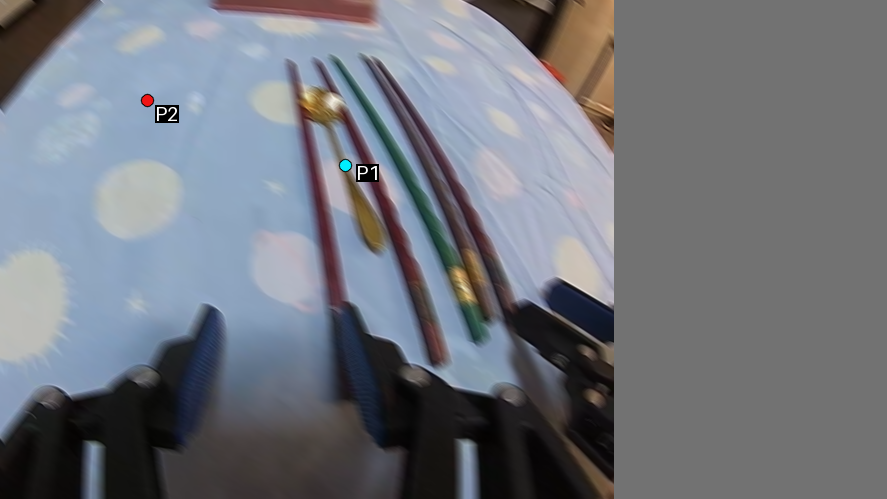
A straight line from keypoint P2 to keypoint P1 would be 14.3 centimeters long.
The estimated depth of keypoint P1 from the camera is 18.7 centimeters.
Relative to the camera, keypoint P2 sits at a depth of 19.5 centimeters.
